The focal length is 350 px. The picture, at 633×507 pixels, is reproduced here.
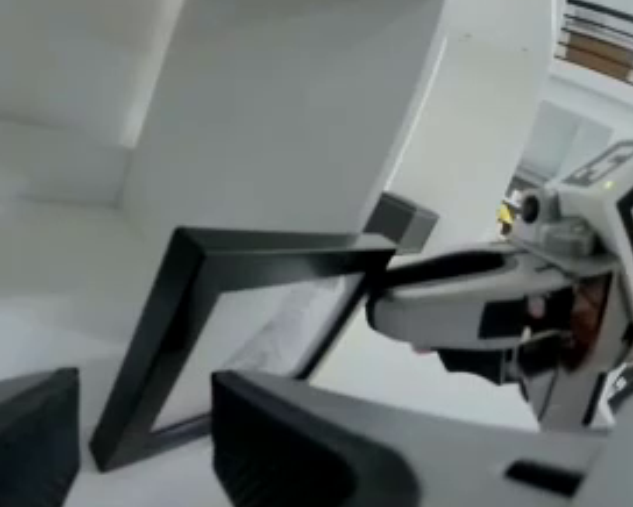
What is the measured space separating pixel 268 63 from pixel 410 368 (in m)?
0.299

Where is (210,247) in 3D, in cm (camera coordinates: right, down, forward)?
(-2.5, -0.1, 8.2)

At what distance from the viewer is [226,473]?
11.0 centimetres

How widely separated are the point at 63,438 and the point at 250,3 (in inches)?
10.78

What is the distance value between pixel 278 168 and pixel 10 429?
0.189 metres

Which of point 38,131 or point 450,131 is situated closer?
point 38,131

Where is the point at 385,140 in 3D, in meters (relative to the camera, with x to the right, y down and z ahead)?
(0.036, -0.055, 0.181)

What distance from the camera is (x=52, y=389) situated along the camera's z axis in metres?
0.080

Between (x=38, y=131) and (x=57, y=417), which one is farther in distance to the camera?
(x=38, y=131)

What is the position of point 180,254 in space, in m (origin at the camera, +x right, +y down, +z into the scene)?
(-0.033, 0.001, 0.083)

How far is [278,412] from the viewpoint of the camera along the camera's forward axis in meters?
0.089

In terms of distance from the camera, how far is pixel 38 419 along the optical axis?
70mm

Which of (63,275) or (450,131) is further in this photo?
(450,131)

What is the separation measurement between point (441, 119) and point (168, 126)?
718mm

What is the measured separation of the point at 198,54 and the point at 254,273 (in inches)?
8.83

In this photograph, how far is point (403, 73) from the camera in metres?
0.173

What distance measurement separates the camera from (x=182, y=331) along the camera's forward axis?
3.58 inches

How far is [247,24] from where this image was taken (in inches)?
8.51

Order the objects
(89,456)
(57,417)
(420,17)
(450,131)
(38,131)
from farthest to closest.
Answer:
(450,131), (38,131), (420,17), (89,456), (57,417)

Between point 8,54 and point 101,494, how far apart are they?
30.3cm

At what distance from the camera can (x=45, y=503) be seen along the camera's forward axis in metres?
0.075

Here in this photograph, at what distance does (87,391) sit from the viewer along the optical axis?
13.9 cm

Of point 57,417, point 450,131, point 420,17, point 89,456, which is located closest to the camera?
point 57,417
